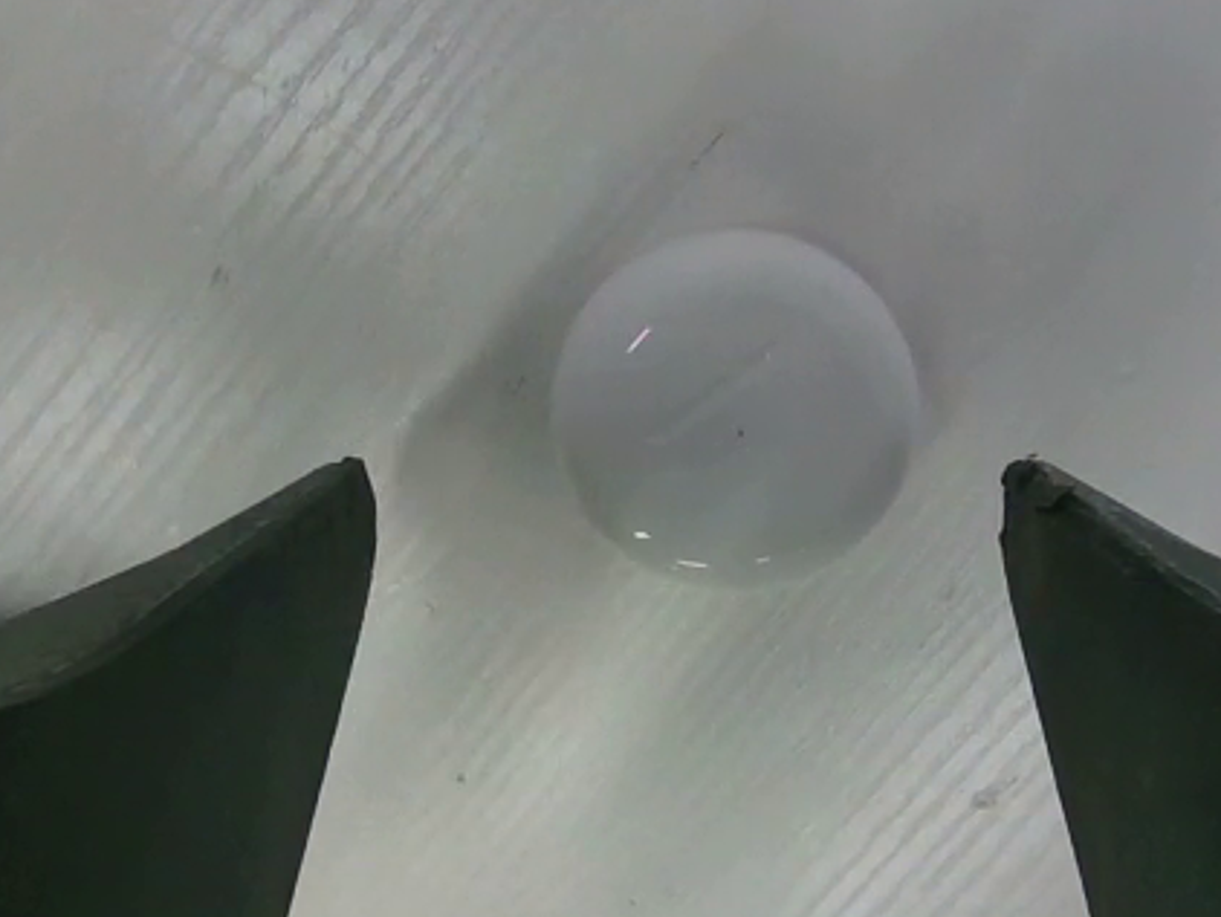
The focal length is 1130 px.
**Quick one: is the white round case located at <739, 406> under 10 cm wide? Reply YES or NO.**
YES.

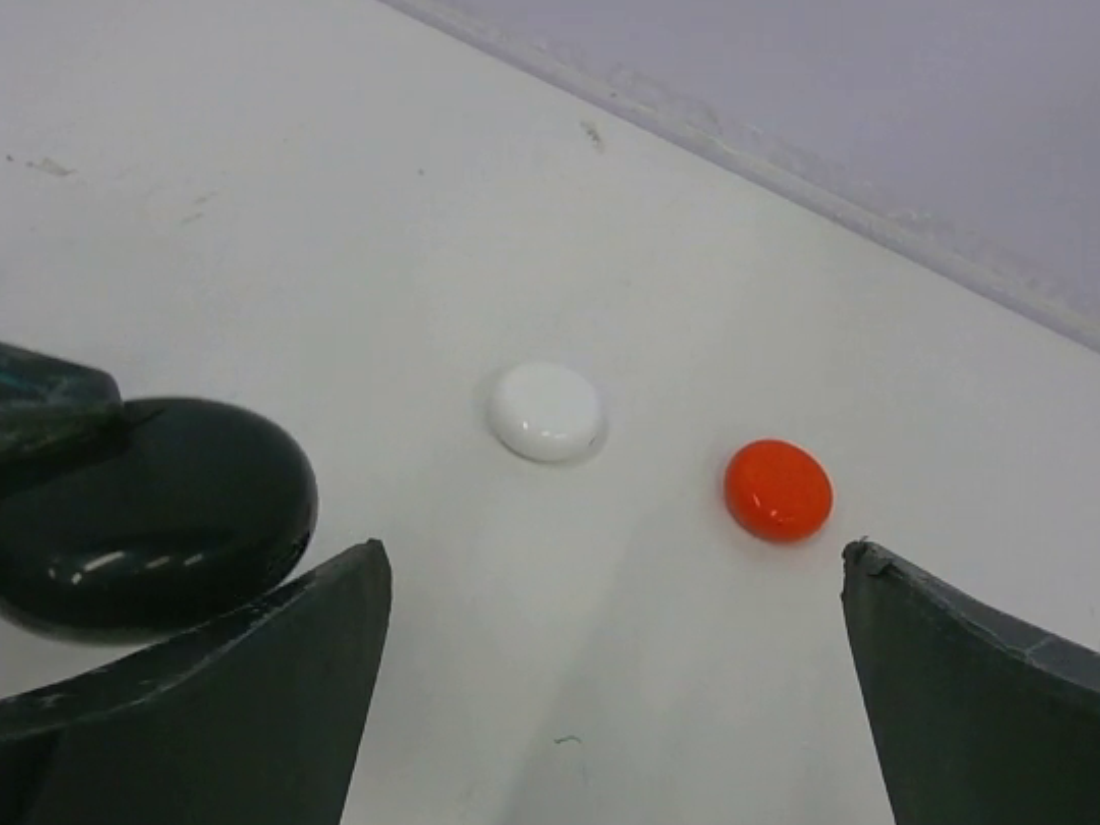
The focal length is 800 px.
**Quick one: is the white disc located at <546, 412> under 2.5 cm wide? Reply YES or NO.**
NO.

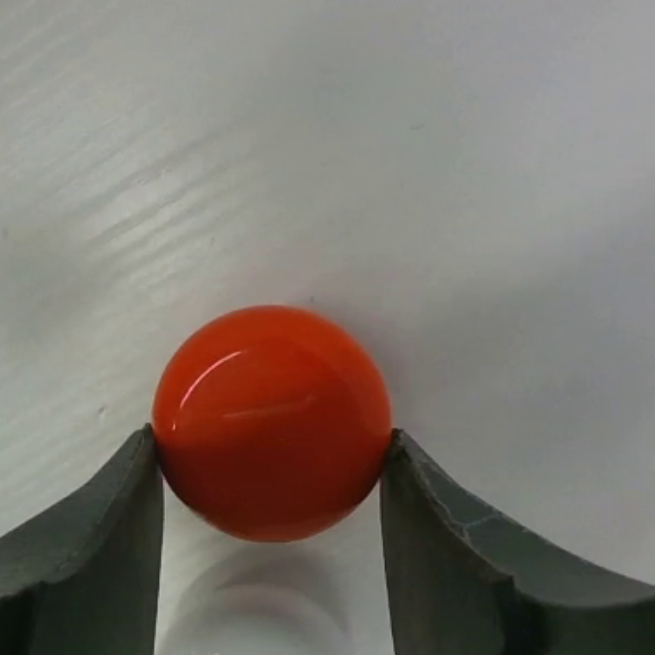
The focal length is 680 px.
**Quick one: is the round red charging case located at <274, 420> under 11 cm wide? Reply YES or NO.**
YES.

